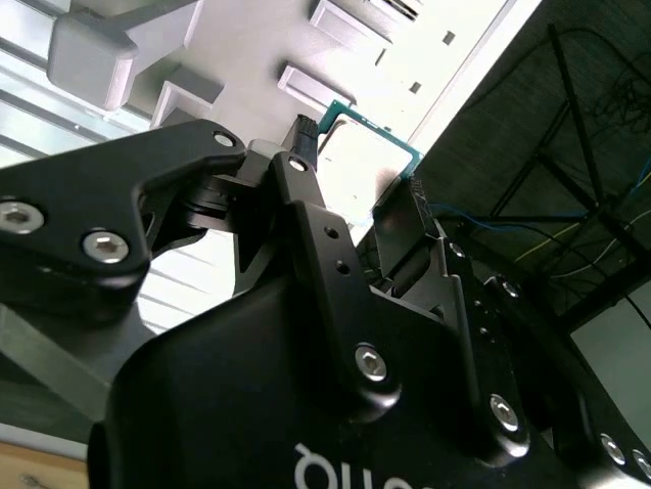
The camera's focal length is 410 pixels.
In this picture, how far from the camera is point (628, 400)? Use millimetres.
approximately 1086 millimetres
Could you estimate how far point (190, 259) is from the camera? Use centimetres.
approximately 40.6 centimetres
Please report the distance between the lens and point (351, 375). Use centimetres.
approximately 6.3 centimetres
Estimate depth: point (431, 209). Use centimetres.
approximately 134.4 centimetres
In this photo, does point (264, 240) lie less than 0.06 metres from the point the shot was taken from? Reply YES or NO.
NO
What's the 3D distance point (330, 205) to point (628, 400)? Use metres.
approximately 1.310 metres
